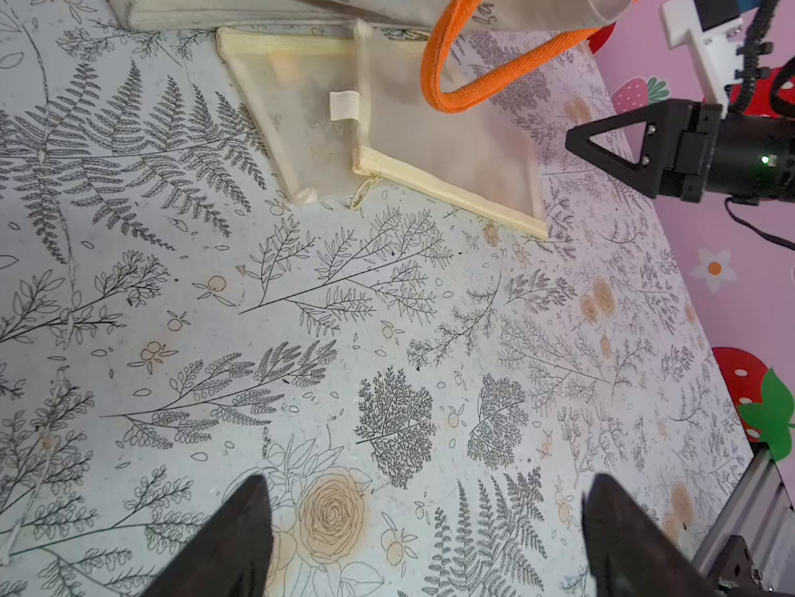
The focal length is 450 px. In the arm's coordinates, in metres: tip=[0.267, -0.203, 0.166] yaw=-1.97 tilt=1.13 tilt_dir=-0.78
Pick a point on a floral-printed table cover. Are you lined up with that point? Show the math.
Floral-printed table cover: at (93, 334)
Where the gripper would land, going straight down: (214, 505)
Gap right in the image ≈ -0.065 m
Gap up in the image ≈ 0.061 m
Image right, in the arm's axes = (cos(yaw), sin(yaw)) = (cos(-1.97), sin(-1.97)) = (-0.389, -0.921)
Image up, in the arm's axes = (-sin(yaw), cos(yaw)) = (0.921, -0.389)
Move = gap right * image right + gap up * image up = -0.065 * (-0.389, -0.921) + 0.061 * (0.921, -0.389) = (0.081, 0.036) m
New position = tip + move = (0.267, -0.203) + (0.081, 0.036) = (0.348, -0.167) m
Length of the move = sqrt(0.081^2 + 0.036^2) = 0.089 m
Lined up (within 0.02 m)? 0.089 >= 0.02, so no
